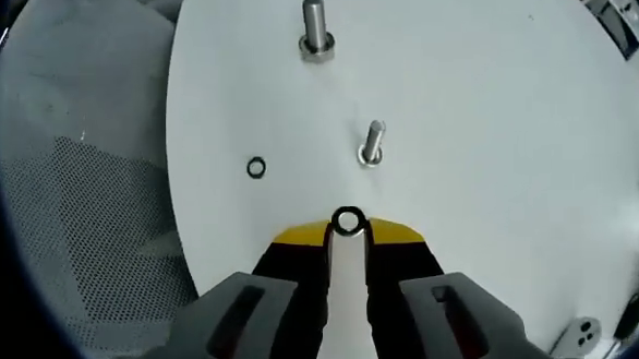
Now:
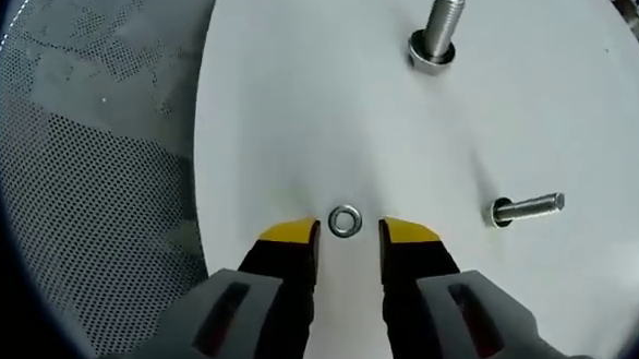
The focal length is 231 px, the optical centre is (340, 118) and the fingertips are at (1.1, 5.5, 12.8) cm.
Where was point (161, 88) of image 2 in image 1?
[137, 109]
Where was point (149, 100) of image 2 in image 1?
[130, 120]
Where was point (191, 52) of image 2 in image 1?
[159, 79]
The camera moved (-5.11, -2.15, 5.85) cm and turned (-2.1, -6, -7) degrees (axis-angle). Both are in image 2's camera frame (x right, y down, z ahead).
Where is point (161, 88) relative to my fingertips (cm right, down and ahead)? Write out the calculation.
Same point in image 1: (137, 109)
Lens distortion: too large to triangulate
Depth: about 18.1 cm
Right of the camera: about -18.1 cm
Down from the camera: about -3.0 cm
Offset = (right, down, depth) - fingertips = (-18.1, -3.0, 18.1) - (1.1, 5.5, 12.8) = (-19.2, -8.5, 5.3) cm
Between the fingers? no
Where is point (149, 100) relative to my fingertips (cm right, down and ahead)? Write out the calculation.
Same point in image 1: (130, 120)
Lens distortion: too large to triangulate
Depth: about 17.2 cm
Right of the camera: about -19.0 cm
Down from the camera: about -1.7 cm
Offset = (right, down, depth) - fingertips = (-19.0, -1.7, 17.2) - (1.1, 5.5, 12.8) = (-20.1, -7.2, 4.4) cm
Between the fingers? no
